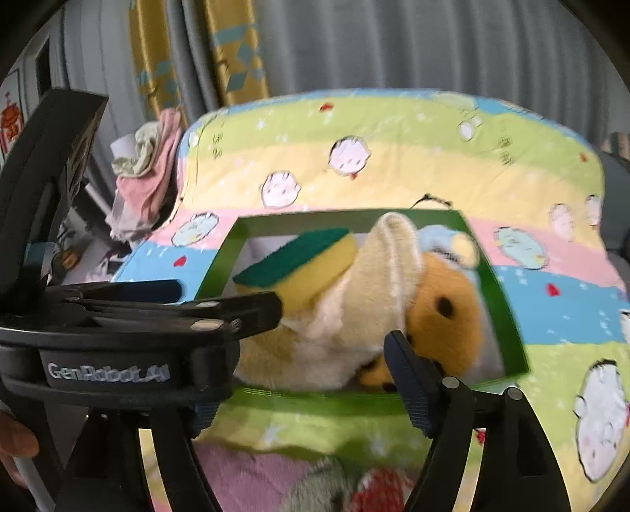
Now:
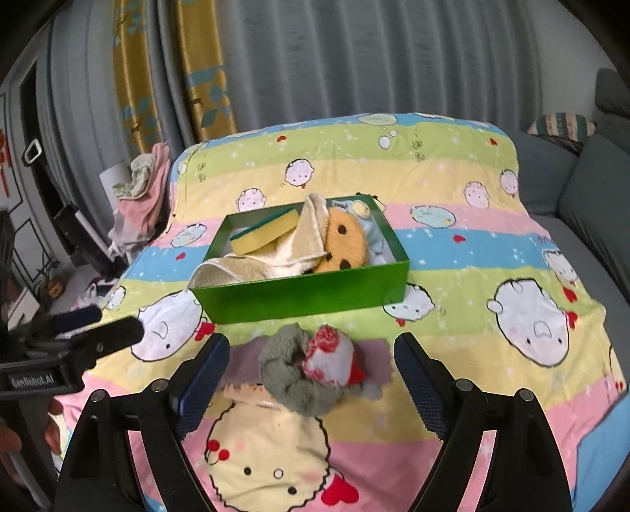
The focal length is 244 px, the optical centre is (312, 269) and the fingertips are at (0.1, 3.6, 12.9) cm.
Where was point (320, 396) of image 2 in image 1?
out of view
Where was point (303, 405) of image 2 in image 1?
out of view
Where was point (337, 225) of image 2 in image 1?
[435, 295]
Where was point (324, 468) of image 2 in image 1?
out of view
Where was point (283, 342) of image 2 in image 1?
[317, 496]
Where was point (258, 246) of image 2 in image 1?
[288, 306]
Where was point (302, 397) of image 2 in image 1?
out of view
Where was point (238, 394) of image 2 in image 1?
out of view
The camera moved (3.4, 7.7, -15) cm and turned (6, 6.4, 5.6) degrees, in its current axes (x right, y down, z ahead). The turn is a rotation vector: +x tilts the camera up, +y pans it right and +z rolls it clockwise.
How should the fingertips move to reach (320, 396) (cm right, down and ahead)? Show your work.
Same point in image 1: out of view, so can't triangulate
Estimated depth ≈ 19.2 cm
Right of the camera ≈ 0.7 cm
Down from the camera ≈ 11.0 cm
From the fingertips = (right, down, depth) - fingertips = (0.7, 11.0, 19.2) - (0.1, 3.6, 12.9) = (0.6, 7.4, 6.3) cm
Between the fingers? no
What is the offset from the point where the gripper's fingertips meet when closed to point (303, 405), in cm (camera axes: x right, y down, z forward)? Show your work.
Same point in image 1: out of view, so can't triangulate
Estimated depth ≈ 19.0 cm
Right of the camera ≈ -0.8 cm
Down from the camera ≈ 11.9 cm
From the fingertips = (right, down, depth) - fingertips = (-0.8, 11.9, 19.0) - (0.1, 3.6, 12.9) = (-0.9, 8.3, 6.1) cm
Between the fingers? no
